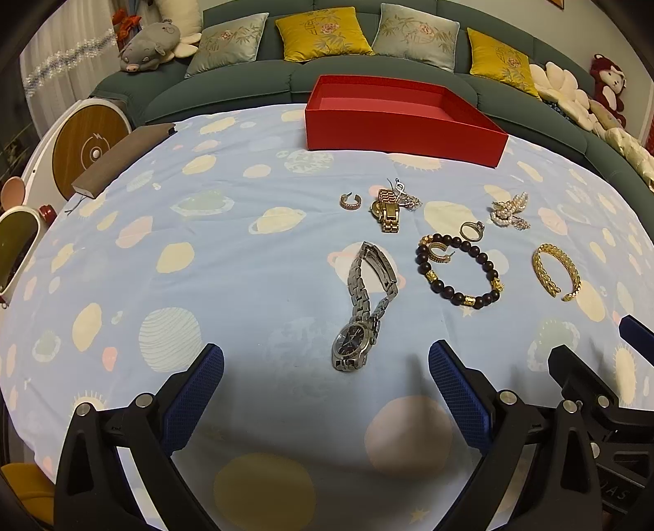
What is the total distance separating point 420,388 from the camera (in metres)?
0.116

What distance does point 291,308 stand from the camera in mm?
148

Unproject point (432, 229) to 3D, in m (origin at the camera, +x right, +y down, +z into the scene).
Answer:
(0.082, -0.029, 0.187)

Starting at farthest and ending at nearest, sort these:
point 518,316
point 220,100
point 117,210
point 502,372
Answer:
point 220,100 → point 117,210 → point 518,316 → point 502,372

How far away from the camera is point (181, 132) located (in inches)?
14.04

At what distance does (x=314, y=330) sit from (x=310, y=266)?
1.77 inches

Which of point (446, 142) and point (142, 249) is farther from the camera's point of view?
point (446, 142)

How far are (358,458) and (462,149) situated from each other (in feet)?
0.997

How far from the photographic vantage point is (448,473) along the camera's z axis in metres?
0.085

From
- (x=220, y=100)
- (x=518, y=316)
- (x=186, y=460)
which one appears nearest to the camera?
(x=186, y=460)

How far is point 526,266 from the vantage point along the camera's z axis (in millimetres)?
162

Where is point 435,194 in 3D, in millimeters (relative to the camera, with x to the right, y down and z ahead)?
(100, -67, 214)

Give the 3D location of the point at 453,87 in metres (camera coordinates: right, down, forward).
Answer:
(0.465, -0.665, 0.685)

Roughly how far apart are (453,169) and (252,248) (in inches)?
8.83

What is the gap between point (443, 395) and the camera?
0.296 feet

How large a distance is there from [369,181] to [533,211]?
18.7cm

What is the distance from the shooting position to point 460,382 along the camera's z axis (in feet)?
0.251

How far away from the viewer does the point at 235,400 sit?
0.375ft

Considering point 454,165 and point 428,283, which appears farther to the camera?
point 454,165

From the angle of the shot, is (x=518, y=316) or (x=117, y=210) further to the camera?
(x=117, y=210)

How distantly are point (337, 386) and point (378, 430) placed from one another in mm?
31

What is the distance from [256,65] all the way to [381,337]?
3.888ft

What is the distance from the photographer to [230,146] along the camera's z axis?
0.288 metres
